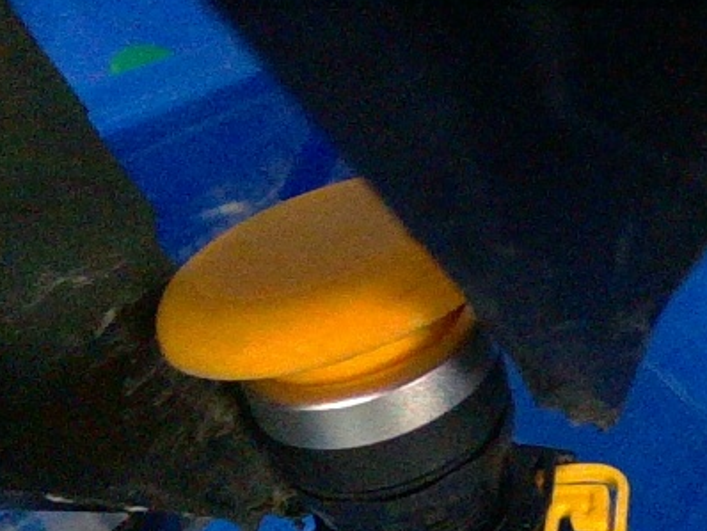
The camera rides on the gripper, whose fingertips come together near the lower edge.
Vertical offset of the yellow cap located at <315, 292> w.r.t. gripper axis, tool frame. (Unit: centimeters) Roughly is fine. up: 4 cm
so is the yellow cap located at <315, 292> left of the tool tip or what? yes
